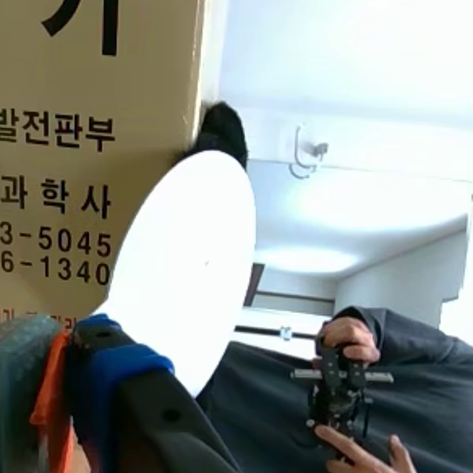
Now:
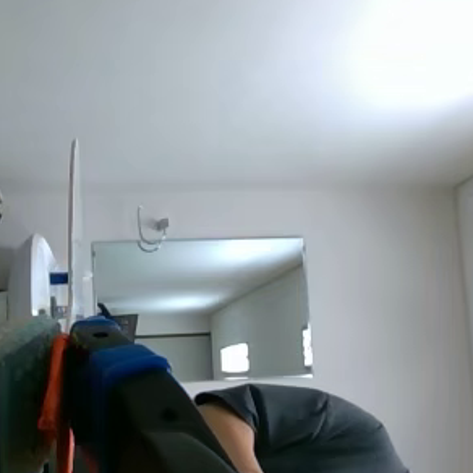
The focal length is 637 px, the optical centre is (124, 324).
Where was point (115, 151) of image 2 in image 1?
[288, 58]
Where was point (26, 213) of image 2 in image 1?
hidden
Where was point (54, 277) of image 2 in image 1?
hidden
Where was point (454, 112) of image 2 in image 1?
out of view
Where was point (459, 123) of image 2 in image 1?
out of view
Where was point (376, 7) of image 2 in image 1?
out of view
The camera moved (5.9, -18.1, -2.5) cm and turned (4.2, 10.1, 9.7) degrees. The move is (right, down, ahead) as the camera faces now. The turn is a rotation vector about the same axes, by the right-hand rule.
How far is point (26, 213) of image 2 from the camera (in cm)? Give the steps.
Match in image 1: hidden, so can't triangulate
Depth by eye ≈ 283.8 cm
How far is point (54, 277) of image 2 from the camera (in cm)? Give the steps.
Match in image 1: hidden, so can't triangulate
Depth by eye ≈ 274.1 cm
